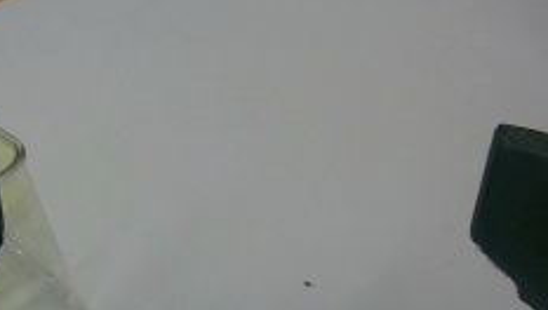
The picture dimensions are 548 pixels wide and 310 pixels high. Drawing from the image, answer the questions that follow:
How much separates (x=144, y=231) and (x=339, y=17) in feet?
0.758

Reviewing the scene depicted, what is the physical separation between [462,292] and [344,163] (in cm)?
8.0

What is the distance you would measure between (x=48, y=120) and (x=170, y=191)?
4.04 inches

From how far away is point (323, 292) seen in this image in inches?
7.60

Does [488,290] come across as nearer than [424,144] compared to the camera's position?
Yes

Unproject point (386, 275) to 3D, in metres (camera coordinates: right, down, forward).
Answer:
(0.041, 0.046, 0.199)

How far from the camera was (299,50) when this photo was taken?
339 millimetres

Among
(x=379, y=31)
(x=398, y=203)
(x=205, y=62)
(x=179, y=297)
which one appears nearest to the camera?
(x=179, y=297)

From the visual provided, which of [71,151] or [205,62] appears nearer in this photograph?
[71,151]

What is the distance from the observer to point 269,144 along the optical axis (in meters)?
0.263

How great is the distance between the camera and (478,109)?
28.2cm

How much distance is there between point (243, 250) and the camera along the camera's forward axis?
0.685ft

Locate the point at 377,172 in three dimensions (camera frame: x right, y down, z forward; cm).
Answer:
(4.6, 0.8, 24.5)

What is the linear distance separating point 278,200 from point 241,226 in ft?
0.073

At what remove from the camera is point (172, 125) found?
10.90 inches

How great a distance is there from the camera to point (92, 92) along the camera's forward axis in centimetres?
30.5

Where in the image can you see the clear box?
(29, 233)

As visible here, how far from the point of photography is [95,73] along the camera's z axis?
0.324 meters
